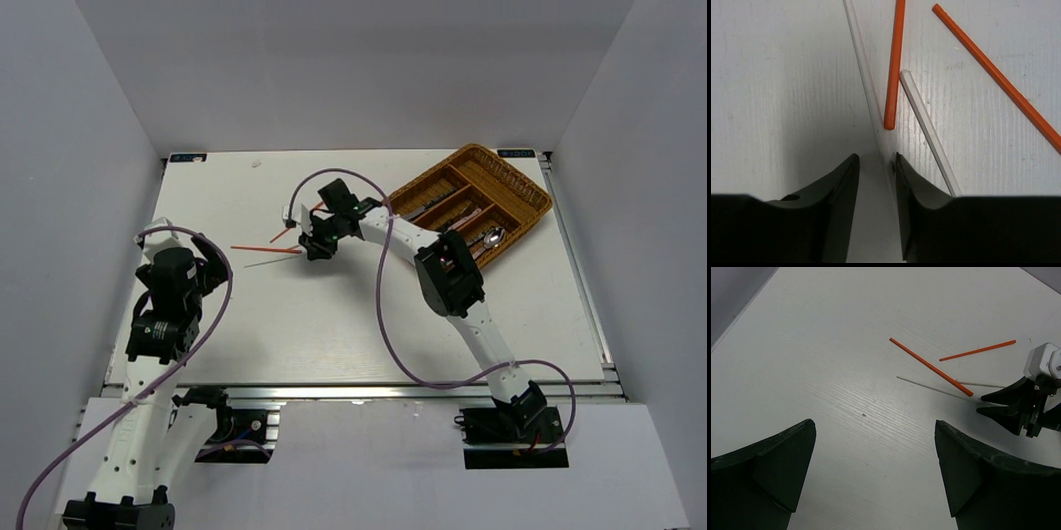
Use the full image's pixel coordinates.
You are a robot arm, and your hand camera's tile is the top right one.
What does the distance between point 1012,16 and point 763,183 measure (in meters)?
0.209

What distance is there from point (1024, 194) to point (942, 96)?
0.095 meters

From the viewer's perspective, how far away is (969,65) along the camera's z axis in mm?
149

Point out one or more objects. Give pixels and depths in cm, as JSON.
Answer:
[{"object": "chopsticks", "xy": [894, 66], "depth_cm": 14.5}]

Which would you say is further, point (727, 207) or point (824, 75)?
point (824, 75)

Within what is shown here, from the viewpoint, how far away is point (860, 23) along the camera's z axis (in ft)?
0.473

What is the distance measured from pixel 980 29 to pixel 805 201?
0.153m

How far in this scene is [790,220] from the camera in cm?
4.7

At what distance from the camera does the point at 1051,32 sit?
0.150 meters

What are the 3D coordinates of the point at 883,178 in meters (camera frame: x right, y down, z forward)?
(-0.001, 0.031, 0.151)

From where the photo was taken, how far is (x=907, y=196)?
0.262 ft

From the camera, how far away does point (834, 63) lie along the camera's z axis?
0.145 m

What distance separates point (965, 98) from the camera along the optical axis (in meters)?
0.150

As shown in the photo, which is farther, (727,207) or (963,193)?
(963,193)

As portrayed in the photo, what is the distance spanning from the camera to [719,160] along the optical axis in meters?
0.145

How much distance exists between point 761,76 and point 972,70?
145 millimetres

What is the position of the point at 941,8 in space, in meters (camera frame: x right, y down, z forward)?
(0.038, -0.087, 0.146)
